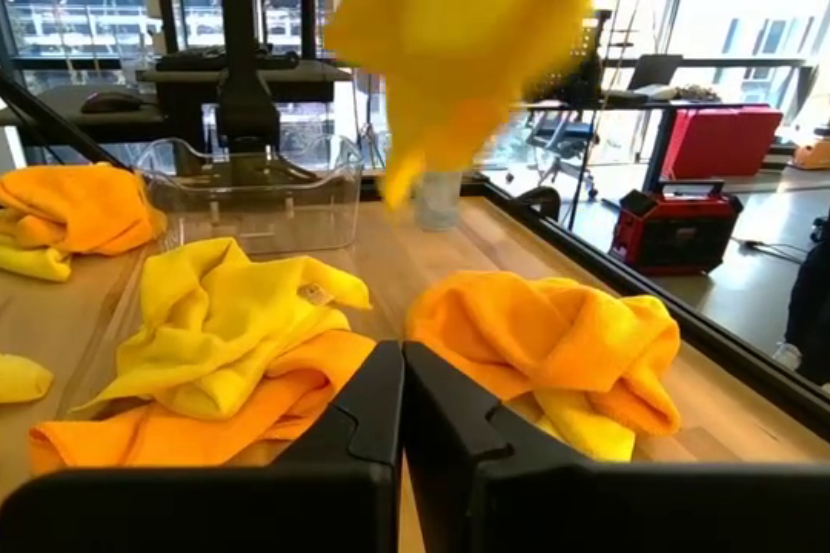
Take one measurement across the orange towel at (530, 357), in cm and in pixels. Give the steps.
Actual span: about 17.5 cm
Edge pixels: (408, 332), (665, 386)
Span in the image = sqrt((665 - 408)^2 + (386 - 332)^2) = 263 px
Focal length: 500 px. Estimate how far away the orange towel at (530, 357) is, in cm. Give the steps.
Depth = focal length * actual span / span in the image = 500 * 17.5 / 263 = 33.3 cm
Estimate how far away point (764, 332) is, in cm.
207.0
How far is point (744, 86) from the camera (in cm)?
416.6
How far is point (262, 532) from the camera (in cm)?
3.6
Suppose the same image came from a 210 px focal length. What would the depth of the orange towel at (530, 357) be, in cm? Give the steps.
Depth = focal length * actual span / span in the image = 210 * 17.5 / 263 = 14.0 cm
